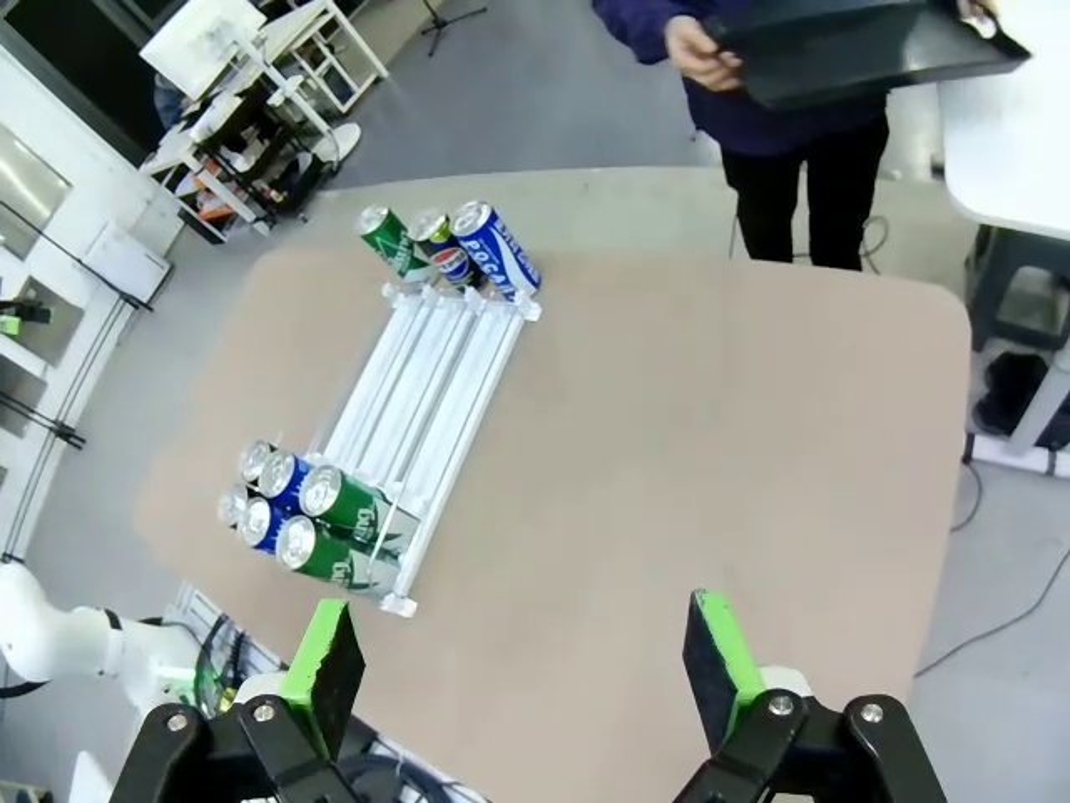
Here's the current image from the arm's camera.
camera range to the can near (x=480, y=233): 62.8 centimetres.
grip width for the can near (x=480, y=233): 5.1 centimetres.
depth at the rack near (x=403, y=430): 71.2 centimetres.
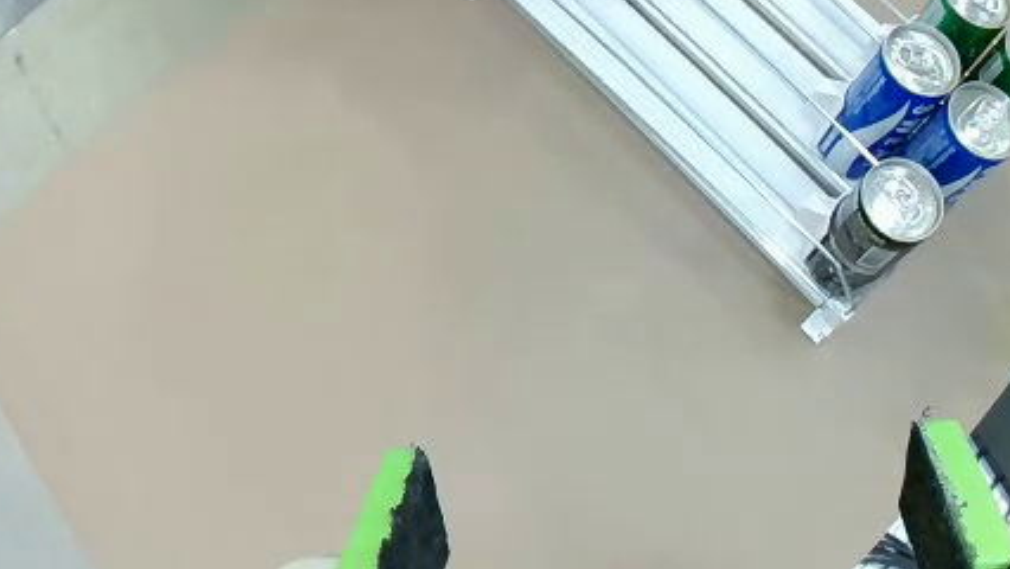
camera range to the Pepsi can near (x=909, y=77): 49.1 centimetres.
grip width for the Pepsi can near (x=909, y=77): 4.8 centimetres.
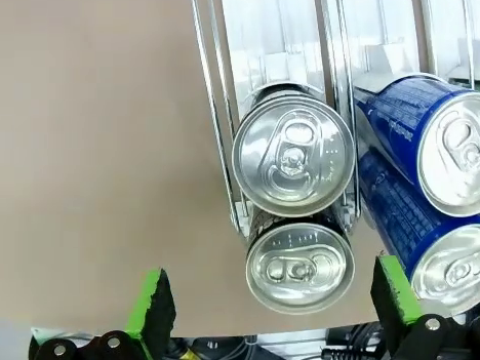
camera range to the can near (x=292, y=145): 15.4 centimetres.
